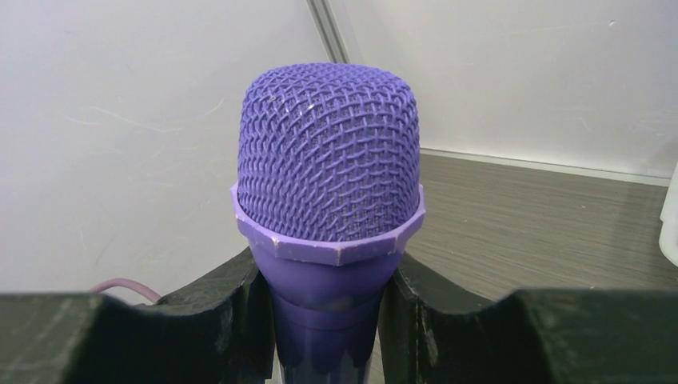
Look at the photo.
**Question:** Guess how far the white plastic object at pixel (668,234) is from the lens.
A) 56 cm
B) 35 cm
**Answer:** B

